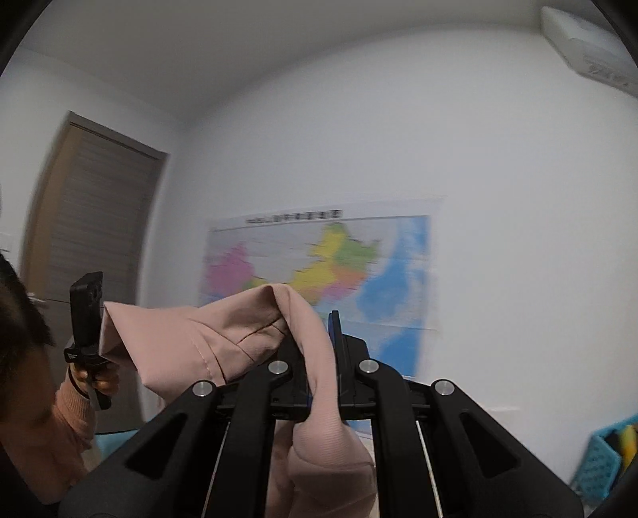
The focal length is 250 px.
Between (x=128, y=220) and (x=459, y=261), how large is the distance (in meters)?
1.946

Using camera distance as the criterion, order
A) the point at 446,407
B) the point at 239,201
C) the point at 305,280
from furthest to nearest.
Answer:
the point at 239,201
the point at 305,280
the point at 446,407

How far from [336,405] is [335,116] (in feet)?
3.186

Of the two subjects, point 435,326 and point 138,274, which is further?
point 138,274

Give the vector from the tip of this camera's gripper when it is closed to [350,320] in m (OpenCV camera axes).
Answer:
(0.091, 0.137, 0.535)

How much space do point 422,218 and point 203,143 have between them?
1414 mm

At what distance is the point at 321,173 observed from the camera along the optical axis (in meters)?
0.811

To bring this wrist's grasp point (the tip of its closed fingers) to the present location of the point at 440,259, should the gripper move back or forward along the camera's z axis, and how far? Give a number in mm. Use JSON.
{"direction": "forward", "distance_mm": 442}

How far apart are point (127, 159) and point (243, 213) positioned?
1315mm

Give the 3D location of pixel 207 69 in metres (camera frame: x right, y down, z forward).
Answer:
(-0.731, -1.256, 1.172)

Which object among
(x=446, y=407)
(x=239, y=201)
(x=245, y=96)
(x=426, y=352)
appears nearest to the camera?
(x=446, y=407)

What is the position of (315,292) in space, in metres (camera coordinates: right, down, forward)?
(-0.006, 0.103, 0.737)

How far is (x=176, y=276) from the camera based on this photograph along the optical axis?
47.13 inches

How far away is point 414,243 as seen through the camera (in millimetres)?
610

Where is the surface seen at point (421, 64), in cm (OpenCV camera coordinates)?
(40.8, -76.0, 68.3)

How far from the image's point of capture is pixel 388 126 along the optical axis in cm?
71.1

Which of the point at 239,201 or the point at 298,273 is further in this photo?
the point at 239,201

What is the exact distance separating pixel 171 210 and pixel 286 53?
1212 millimetres

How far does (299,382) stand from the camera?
0.077 metres

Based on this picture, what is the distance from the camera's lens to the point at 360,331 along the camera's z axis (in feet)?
2.115

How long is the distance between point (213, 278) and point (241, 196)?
378mm

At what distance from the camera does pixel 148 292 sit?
4.556 ft

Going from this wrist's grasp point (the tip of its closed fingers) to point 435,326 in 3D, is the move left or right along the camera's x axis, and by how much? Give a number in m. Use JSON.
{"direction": "right", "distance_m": 0.294}

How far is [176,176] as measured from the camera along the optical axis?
147.8cm

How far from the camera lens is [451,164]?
0.589 metres

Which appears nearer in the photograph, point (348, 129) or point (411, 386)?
point (411, 386)

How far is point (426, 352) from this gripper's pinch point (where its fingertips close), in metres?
0.540
